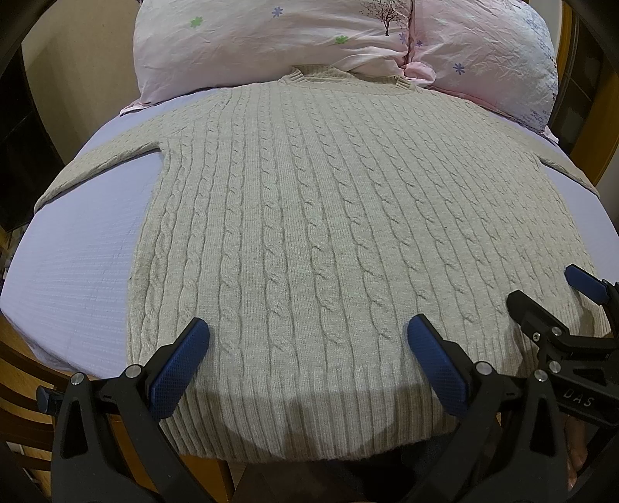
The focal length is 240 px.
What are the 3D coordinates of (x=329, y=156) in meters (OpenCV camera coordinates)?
(0.018, -0.081, 0.188)

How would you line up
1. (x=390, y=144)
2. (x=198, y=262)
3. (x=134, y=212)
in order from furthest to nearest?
1. (x=390, y=144)
2. (x=134, y=212)
3. (x=198, y=262)

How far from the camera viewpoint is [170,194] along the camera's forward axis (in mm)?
160

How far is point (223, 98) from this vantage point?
0.899 feet

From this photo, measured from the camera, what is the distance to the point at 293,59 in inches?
11.27

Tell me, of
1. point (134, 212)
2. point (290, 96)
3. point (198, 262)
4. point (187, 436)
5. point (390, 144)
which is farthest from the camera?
point (290, 96)

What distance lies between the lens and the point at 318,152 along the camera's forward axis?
189 millimetres

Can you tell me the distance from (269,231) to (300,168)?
0.065 m

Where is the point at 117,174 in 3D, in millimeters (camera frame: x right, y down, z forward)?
(-221, -90, 198)

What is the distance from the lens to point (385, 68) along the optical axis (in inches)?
11.92

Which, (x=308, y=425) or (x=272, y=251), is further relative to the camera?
(x=272, y=251)

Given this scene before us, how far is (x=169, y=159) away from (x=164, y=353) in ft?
0.618

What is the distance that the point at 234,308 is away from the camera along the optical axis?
4.58 inches

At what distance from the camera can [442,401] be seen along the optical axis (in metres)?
0.066

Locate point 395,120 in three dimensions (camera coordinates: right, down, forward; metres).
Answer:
(0.102, -0.154, 0.233)

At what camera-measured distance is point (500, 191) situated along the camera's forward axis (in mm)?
171

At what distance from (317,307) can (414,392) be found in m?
0.066

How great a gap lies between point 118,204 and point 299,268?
18.6 centimetres

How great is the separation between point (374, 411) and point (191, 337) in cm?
8.9

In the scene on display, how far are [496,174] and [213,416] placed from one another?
31.4cm

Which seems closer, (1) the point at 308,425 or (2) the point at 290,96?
(1) the point at 308,425

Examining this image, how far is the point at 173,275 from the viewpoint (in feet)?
0.411

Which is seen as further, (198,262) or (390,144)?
(390,144)
